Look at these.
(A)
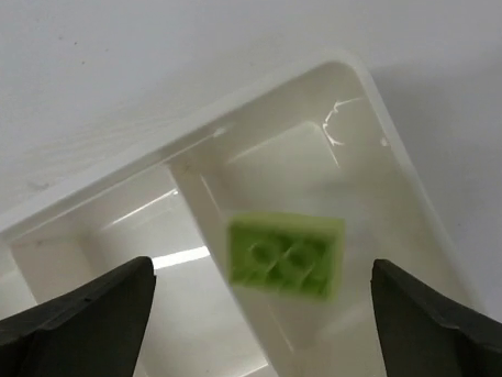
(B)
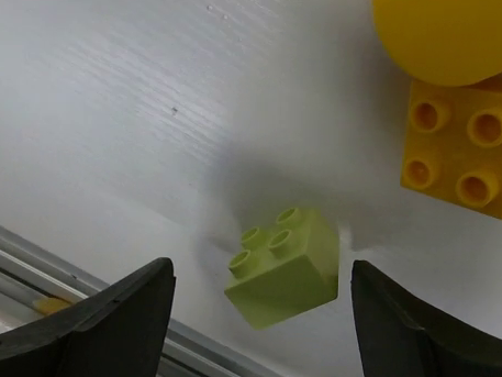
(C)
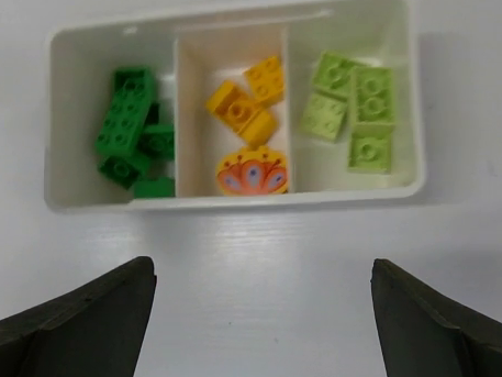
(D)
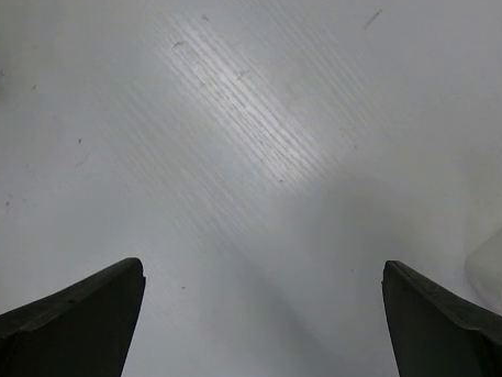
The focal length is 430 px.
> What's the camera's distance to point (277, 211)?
11.8 inches
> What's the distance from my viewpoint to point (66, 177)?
12.7 inches
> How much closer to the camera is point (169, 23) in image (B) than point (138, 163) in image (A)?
1.6 inches
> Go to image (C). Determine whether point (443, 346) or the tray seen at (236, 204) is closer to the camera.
point (443, 346)
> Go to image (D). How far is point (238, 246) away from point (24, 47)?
8.3 inches
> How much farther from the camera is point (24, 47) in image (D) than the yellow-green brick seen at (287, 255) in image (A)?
6.6 inches
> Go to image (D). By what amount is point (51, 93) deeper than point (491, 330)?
9.6 inches
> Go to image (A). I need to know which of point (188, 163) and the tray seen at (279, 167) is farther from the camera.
the tray seen at (279, 167)
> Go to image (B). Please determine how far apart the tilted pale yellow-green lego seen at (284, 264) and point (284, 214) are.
1.1 inches
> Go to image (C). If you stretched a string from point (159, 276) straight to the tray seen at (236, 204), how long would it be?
5.7 inches
